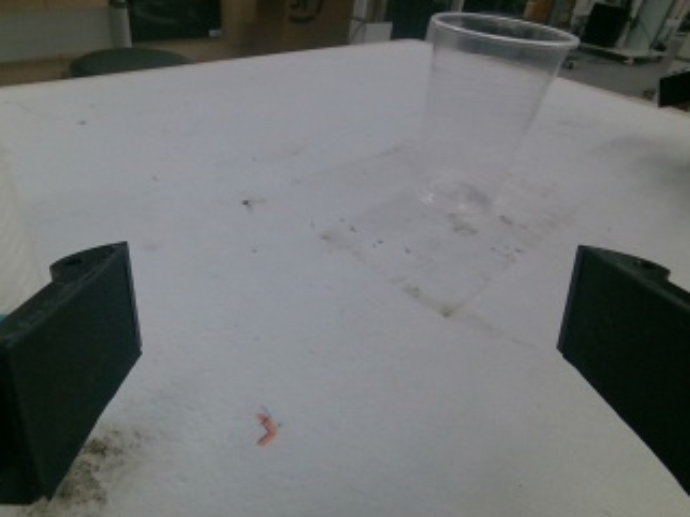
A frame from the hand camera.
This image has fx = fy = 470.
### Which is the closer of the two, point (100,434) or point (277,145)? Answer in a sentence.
Looking at point (100,434) and point (277,145), what sits nearer the lens is point (100,434).

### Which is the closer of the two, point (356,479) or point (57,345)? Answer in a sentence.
Looking at point (356,479) and point (57,345), what sits nearer the lens is point (57,345).

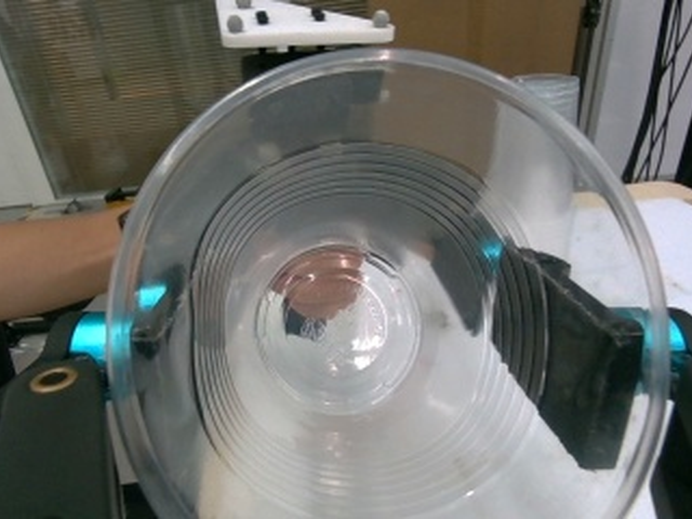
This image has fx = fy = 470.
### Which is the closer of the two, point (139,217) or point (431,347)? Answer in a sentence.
Looking at point (139,217) and point (431,347), what sits nearer the lens is point (139,217).

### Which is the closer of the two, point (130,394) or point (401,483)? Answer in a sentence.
Looking at point (130,394) and point (401,483), what sits nearer the lens is point (130,394).

